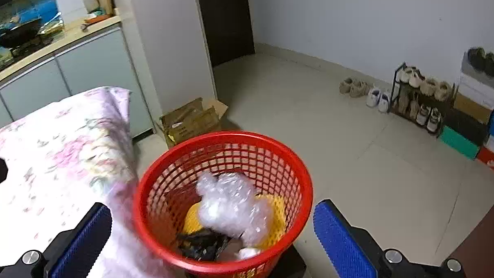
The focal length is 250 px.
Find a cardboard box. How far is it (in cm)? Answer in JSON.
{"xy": [197, 118], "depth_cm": 119.1}
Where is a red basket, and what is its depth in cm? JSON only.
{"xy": [165, 194], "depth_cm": 33.5}
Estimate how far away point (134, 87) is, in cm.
136.9
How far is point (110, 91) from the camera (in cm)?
58.7
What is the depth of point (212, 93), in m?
1.355
